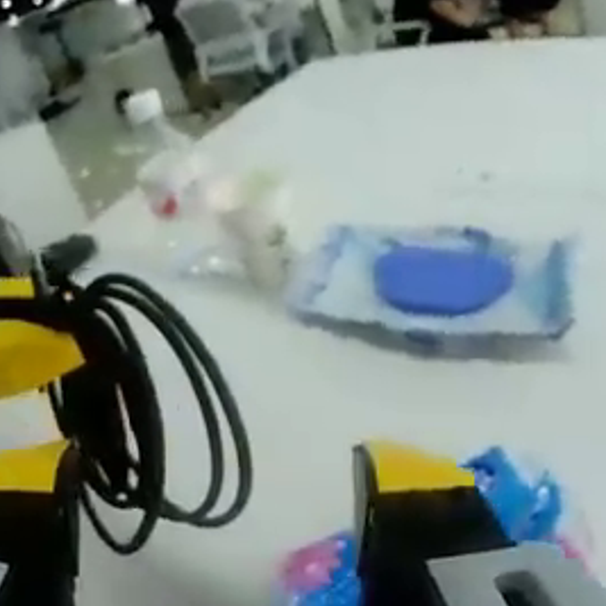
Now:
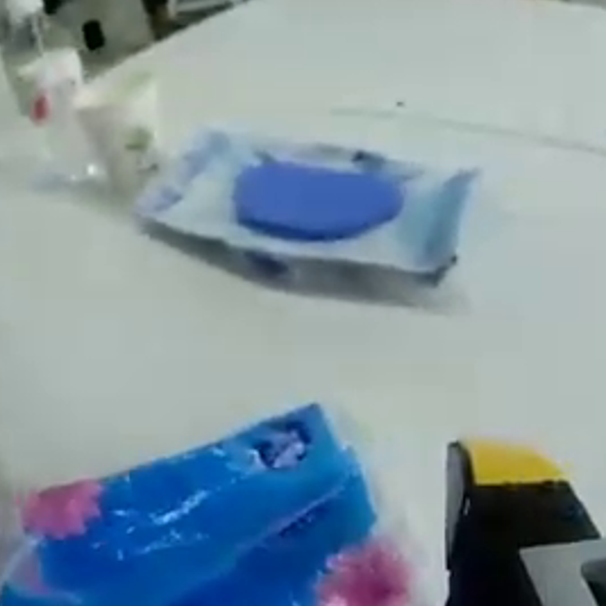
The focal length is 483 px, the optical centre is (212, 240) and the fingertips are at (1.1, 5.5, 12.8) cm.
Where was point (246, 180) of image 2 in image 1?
[382, 267]
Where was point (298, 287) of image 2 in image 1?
[446, 357]
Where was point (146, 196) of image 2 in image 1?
[295, 288]
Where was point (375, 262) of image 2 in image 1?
[514, 331]
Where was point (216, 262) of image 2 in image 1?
[370, 341]
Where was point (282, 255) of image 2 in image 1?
[439, 333]
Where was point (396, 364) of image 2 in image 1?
[540, 411]
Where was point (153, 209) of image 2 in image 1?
[304, 300]
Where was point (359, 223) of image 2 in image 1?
[488, 296]
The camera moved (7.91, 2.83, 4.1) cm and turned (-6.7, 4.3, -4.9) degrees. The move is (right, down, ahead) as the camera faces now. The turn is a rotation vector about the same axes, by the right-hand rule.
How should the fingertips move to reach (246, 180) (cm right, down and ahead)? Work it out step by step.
Match in image 1: (382, 267)
Lens distortion: too large to triangulate
Estimated depth ≈ 31.9 cm
Right of the camera = (x - centre x) × depth / focal length = (246 - 212) × 31.9 / 483 = 2.2 cm
Down from the camera = (y - centre y) × depth / focal length = (180 - 240) × 31.9 / 483 = -4.0 cm
Offset = (right, down, depth) - fingertips = (2.2, -4.0, 31.9) - (1.1, 5.5, 12.8) = (1.1, -9.5, 19.1) cm
Between the fingers? no
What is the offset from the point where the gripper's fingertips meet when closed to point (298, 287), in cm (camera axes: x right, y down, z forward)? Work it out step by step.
Match in image 1: (446, 357)
Lens distortion: too large to triangulate
Estimated depth ≈ 24.6 cm
Right of the camera = (x - centre x) × depth / focal length = (298 - 212) × 24.6 / 483 = 4.4 cm
Down from the camera = (y - centre y) × depth / focal length = (287 - 240) × 24.6 / 483 = 2.4 cm
Offset = (right, down, depth) - fingertips = (4.4, 2.4, 24.6) - (1.1, 5.5, 12.8) = (3.3, -3.1, 11.8) cm
Between the fingers? no
